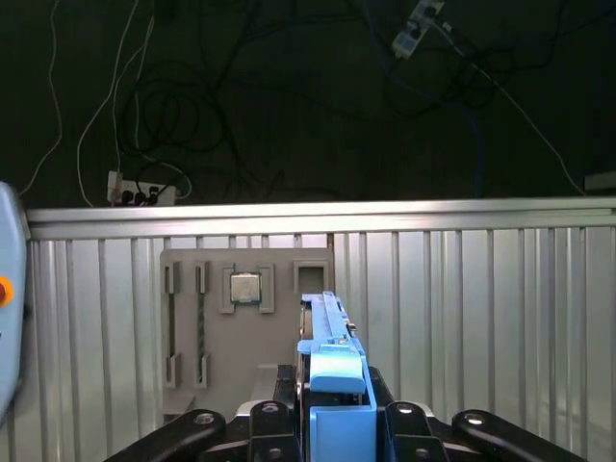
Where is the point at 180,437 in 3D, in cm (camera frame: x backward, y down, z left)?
(-9.7, 5.2, 3.3)

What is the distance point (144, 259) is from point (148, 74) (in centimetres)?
106.8

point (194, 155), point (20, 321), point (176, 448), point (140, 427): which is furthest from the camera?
point (194, 155)

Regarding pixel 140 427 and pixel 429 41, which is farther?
pixel 429 41

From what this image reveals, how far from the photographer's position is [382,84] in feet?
4.252

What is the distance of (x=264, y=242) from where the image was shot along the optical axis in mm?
469

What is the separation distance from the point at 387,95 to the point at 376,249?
0.983 meters

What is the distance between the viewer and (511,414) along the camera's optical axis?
1.571 ft

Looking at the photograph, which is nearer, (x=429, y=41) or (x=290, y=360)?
(x=290, y=360)

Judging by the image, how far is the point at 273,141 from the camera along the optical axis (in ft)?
4.239

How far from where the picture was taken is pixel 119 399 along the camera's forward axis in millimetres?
466

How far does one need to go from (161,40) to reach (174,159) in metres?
0.409

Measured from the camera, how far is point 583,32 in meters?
1.312

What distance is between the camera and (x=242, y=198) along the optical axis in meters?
1.293

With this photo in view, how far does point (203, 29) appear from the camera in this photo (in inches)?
50.56

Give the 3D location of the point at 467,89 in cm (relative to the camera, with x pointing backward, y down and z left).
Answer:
(-130.6, -50.9, -55.0)

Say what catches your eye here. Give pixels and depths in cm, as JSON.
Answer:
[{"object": "ribbed aluminium table", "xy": [481, 309], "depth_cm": 47.5}, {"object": "grey fixture plate", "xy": [278, 337], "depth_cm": 46.1}, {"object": "disk", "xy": [333, 351], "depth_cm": 14.1}]

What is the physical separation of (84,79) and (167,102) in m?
0.303
